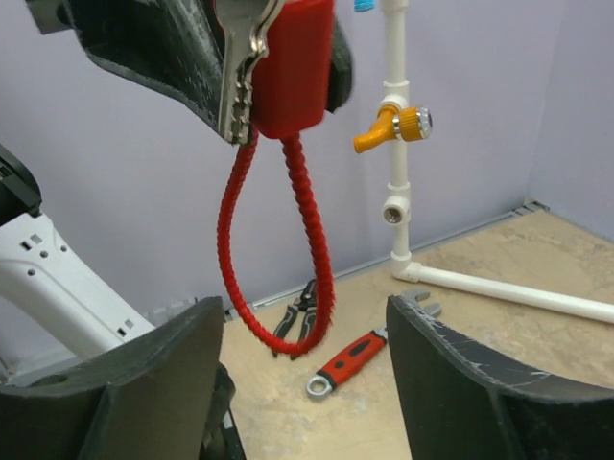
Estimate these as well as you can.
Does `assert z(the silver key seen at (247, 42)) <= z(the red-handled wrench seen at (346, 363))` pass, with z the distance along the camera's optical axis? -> yes
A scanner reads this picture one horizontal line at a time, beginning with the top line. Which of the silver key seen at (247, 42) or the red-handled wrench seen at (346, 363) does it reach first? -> the silver key
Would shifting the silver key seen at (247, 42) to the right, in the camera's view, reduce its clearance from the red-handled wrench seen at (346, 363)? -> yes
